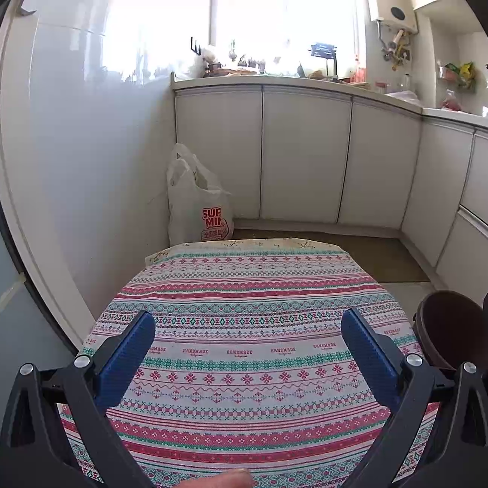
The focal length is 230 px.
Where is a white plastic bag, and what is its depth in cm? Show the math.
Position in the image: (196, 203)
Edge pixels: (167, 195), (226, 190)
Apparent size = sqrt((226 - 167)^2 + (195 - 190)^2) = 59 px
Actual size ≈ 24.5 cm
Distance = focal length * actual size / apparent size = 230 * 24.5 / 59 = 95.5 cm
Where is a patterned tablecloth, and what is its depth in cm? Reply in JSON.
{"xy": [245, 300], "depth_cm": 44.3}
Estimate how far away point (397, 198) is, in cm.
101.1
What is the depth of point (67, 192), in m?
0.39
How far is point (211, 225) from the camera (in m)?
0.95
